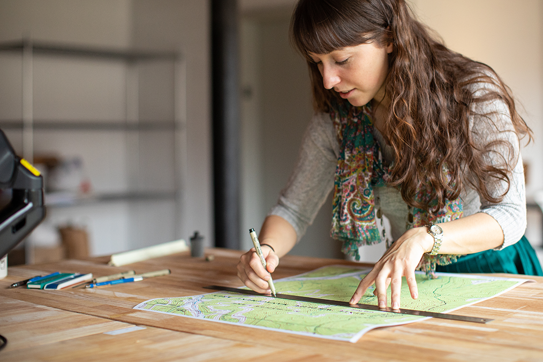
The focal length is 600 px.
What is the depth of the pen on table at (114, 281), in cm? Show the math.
Opposite edges: (85, 287), (143, 277)
Physical size ~ 14.6 cm
Size in the image = sqrt((143 - 85)**2 + (287 - 277)**2) = 59 px
Depth = focal length * physical size / size in the image = 600 * 14.6 / 59 = 148.5 cm
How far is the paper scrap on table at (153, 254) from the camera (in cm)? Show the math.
Opposite edges: (108, 262), (187, 244)
Physical size ~ 25.5 cm
Size in the image = sqrt((187 - 108)**2 + (262 - 244)**2) = 81 px
Depth = focal length * physical size / size in the image = 600 * 25.5 / 81 = 188.9 cm
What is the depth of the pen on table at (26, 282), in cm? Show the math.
Opposite edges: (9, 287), (40, 277)
Physical size ~ 8.2 cm
Size in the image = sqrt((40 - 9)**2 + (287 - 277)**2) = 33 px
Depth = focal length * physical size / size in the image = 600 * 8.2 / 33 = 149.1 cm
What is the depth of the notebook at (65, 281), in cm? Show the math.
Opposite edges: (45, 289), (92, 274)
Physical size ~ 12.2 cm
Size in the image = sqrt((92 - 45)**2 + (289 - 274)**2) = 49 px
Depth = focal length * physical size / size in the image = 600 * 12.2 / 49 = 149.4 cm
